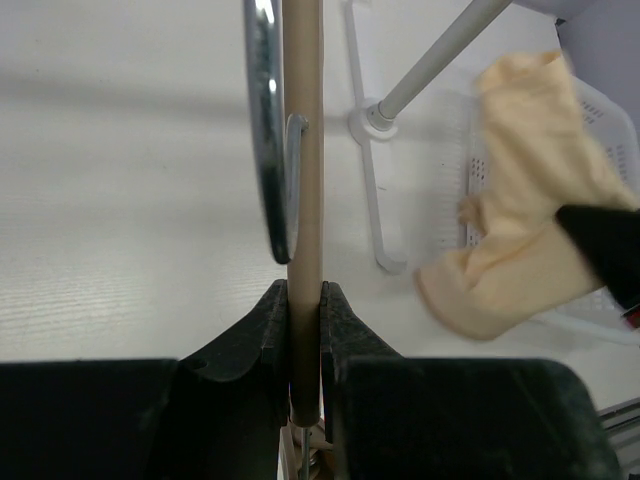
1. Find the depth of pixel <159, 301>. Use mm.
Roughly 351 mm from the viewpoint.
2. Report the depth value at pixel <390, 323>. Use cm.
44.8 cm.
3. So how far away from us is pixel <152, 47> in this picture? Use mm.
398 mm or so.
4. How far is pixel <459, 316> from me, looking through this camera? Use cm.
29.9 cm from the camera.
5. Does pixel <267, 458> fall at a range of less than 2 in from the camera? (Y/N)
N
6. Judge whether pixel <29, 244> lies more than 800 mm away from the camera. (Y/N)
N
